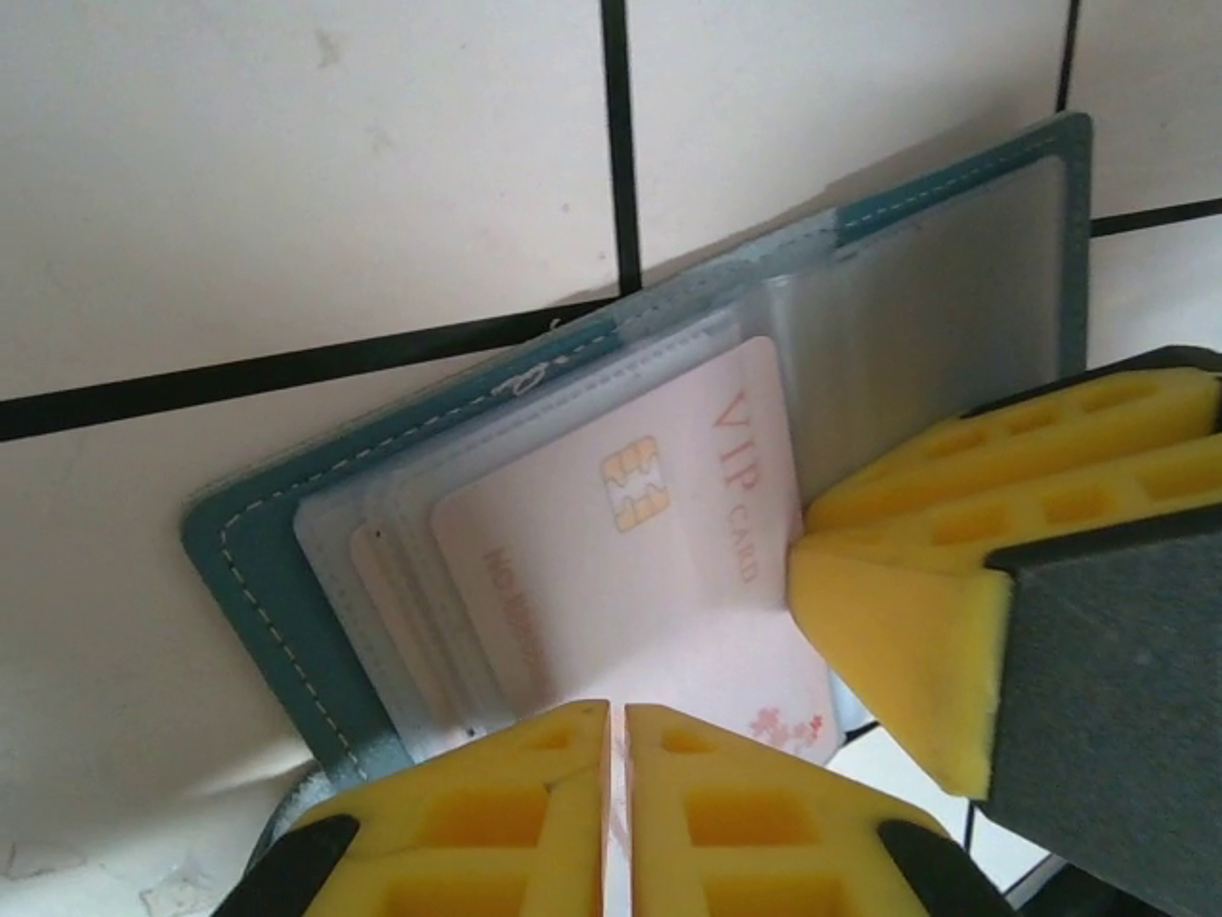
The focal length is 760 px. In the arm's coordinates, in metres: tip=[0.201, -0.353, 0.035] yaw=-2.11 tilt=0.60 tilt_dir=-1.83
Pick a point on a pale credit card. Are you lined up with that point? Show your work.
Pale credit card: at (631, 574)
Spot straight below the gripper: (552, 673)
Error right in the image ≈ 0.014 m
Error up in the image ≈ 0.012 m
Image right, in the arm's axes = (cos(yaw), sin(yaw)) = (cos(-2.11), sin(-2.11)) = (-0.513, -0.858)
Image up, in the arm's axes = (-sin(yaw), cos(yaw)) = (0.858, -0.513)
Move = error right × image right + error up × image up = 0.014 × (-0.513, -0.858) + 0.012 × (0.858, -0.513) = (0.003, -0.018) m
New position = tip + move = (0.201, -0.353) + (0.003, -0.018) = (0.204, -0.371) m
Distance to move = √(0.003² + (-0.018)²) = 0.018 m
Lined up (within 0.02 m)? 0.018 < 0.02, so yes
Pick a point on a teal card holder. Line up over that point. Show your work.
Teal card holder: at (245, 558)
Spot straight below the gripper: (552, 673)
Error right in the image ≈ -0.036 m
Error up in the image ≈ 0.025 m
Image right, in the arm's axes = (cos(yaw), sin(yaw)) = (cos(-2.11), sin(-2.11)) = (-0.513, -0.858)
Image up, in the arm's axes = (-sin(yaw), cos(yaw)) = (0.858, -0.513)
Move = error right × image right + error up × image up = -0.036 × (-0.513, -0.858) + 0.025 × (0.858, -0.513) = (0.040, 0.018) m
New position = tip + move = (0.201, -0.353) + (0.040, 0.018) = (0.241, -0.335) m
Distance to move = √(0.040² + 0.018²) = 0.044 m
Lined up before moving (within 0.02 m)? 0.044 ≥ 0.02, so no
